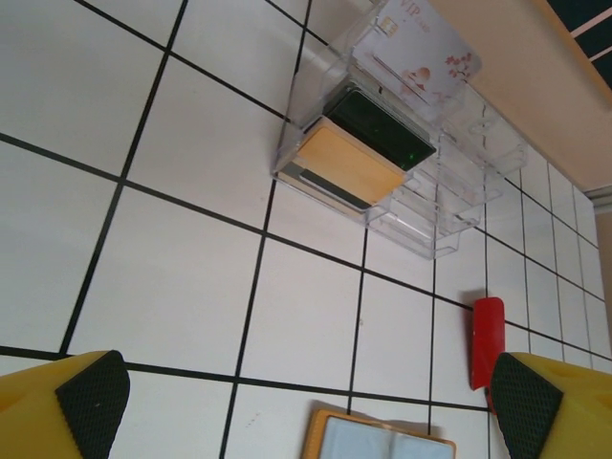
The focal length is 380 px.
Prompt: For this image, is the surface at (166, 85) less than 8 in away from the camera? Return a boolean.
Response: false

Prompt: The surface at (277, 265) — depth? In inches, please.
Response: The distance between the lens and the surface at (277, 265) is 10.8 in.

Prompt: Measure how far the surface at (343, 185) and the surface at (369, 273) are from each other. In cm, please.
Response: The real-world distance between the surface at (343, 185) and the surface at (369, 273) is approximately 8.4 cm.

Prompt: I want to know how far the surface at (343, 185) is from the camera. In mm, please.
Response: The surface at (343, 185) appears at a camera distance of 296 mm.

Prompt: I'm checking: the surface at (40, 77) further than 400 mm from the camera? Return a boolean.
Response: false

